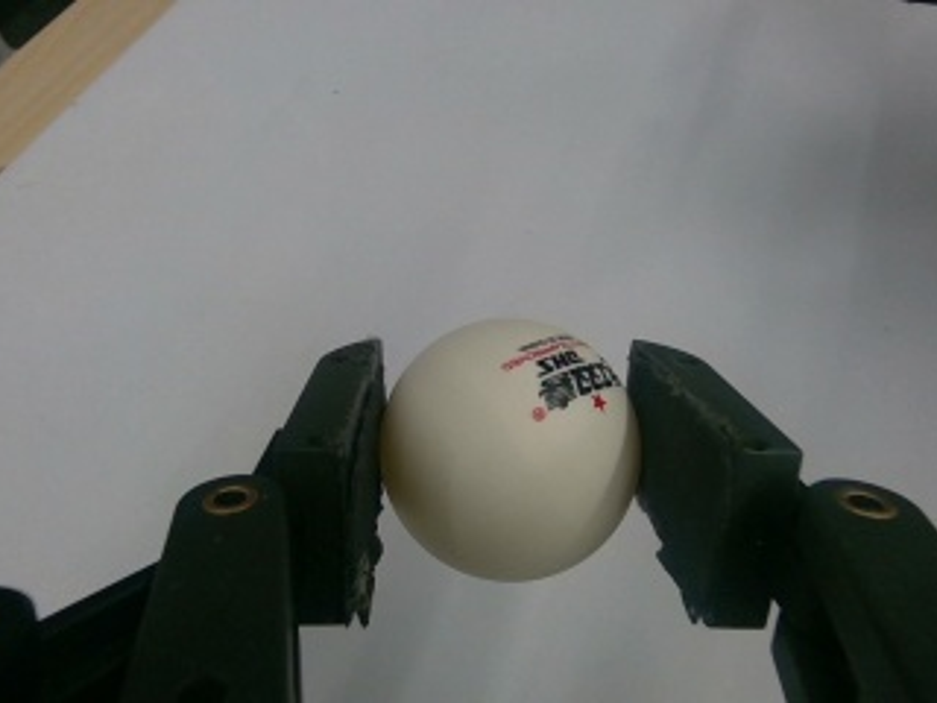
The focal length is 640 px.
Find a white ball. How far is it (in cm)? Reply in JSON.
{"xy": [510, 446], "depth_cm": 7.2}
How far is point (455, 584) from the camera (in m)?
0.192
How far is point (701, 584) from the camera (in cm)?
7.1
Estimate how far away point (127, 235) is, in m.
0.271
